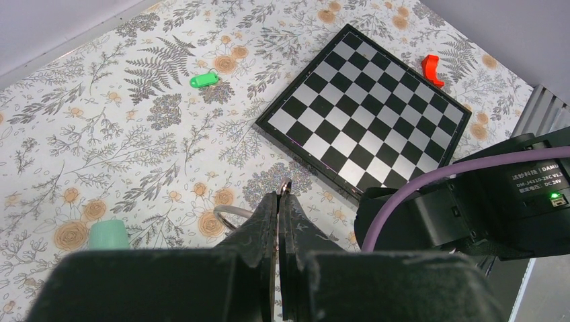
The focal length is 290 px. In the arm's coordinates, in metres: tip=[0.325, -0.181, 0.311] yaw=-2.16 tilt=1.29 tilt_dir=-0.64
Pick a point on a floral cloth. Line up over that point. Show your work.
Floral cloth: pixel (137, 149)
Where the gripper would land: (243, 257)
Error right in the image ≈ -0.172 m
Error up in the image ≈ 0.152 m
Image right, in the arm's axes = (cos(yaw), sin(yaw)) = (cos(-2.16), sin(-2.16)) = (-0.556, -0.831)
Image up, in the arm's axes = (-sin(yaw), cos(yaw)) = (0.831, -0.556)
Move = error right × image right + error up × image up = -0.172 × (-0.556, -0.831) + 0.152 × (0.831, -0.556) = (0.222, 0.058) m
New position = tip + move = (0.325, -0.181) + (0.222, 0.058) = (0.547, -0.123) m
Distance to move = √(0.222² + 0.058²) = 0.229 m
Already lined up (within 0.02 m)? 0.229 ≥ 0.02, so no
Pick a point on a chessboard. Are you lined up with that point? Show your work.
Chessboard: pixel (361, 117)
Where the gripper would land: (243, 257)
Error right in the image ≈ 0.193 m
Error up in the image ≈ 0.244 m
Image right, in the arm's axes = (cos(yaw), sin(yaw)) = (cos(-2.16), sin(-2.16)) = (-0.556, -0.831)
Image up, in the arm's axes = (-sin(yaw), cos(yaw)) = (0.831, -0.556)
Move = error right × image right + error up × image up = 0.193 × (-0.556, -0.831) + 0.244 × (0.831, -0.556) = (0.095, -0.296) m
New position = tip + move = (0.325, -0.181) + (0.095, -0.296) = (0.420, -0.477) m
Distance to move = √(0.095² + (-0.296)²) = 0.311 m
Lined up (within 0.02 m)? 0.311 ≥ 0.02, so no
